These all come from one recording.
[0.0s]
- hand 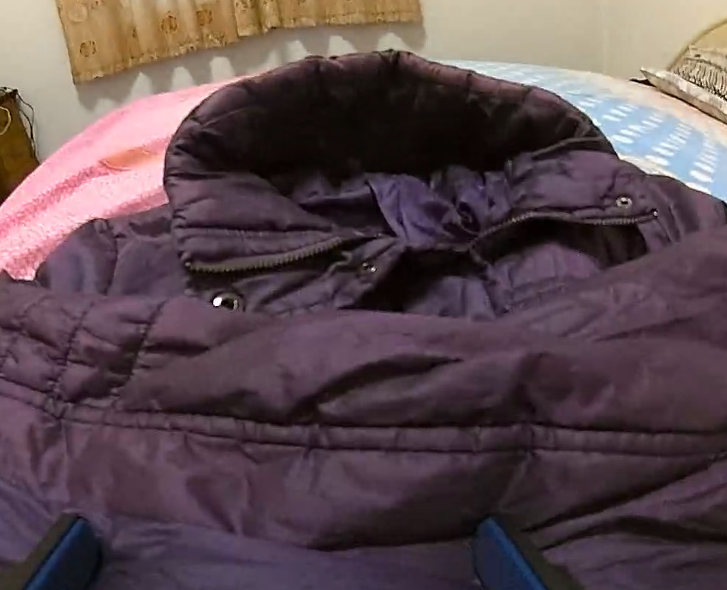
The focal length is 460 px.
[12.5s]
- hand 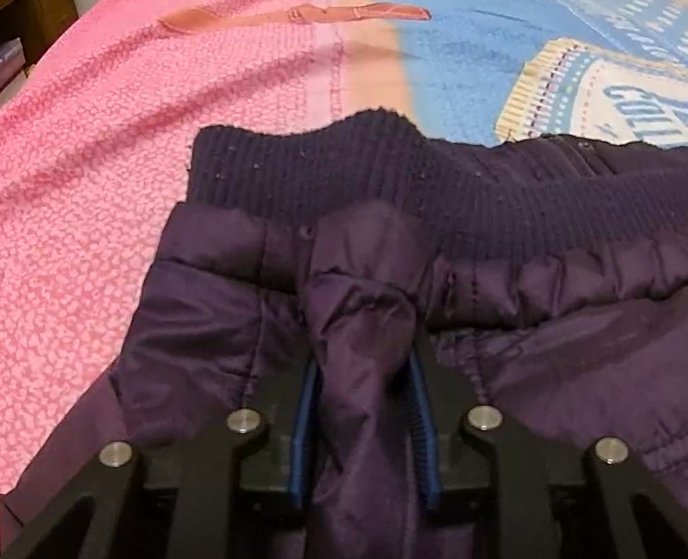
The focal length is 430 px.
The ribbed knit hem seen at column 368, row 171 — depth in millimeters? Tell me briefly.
It's 126mm away.
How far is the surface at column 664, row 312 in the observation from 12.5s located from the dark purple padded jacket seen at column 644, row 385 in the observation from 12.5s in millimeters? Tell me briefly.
Around 32mm, point to point.
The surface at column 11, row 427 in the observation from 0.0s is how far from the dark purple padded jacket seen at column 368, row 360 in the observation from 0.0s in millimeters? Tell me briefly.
I get 105mm.
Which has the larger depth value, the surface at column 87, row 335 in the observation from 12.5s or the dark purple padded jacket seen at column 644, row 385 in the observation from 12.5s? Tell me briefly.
I think the surface at column 87, row 335 in the observation from 12.5s.
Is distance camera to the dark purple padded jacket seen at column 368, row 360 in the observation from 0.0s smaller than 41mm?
No
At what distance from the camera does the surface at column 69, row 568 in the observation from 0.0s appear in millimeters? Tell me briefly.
That's 66mm.
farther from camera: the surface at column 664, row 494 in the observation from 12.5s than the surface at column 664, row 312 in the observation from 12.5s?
No
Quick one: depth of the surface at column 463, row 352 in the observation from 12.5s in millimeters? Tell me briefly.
120mm.
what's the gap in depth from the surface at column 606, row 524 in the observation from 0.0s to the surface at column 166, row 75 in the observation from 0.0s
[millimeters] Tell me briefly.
1346mm behind.
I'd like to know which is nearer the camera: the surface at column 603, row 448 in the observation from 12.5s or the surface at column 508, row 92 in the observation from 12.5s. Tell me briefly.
The surface at column 603, row 448 in the observation from 12.5s is in front.
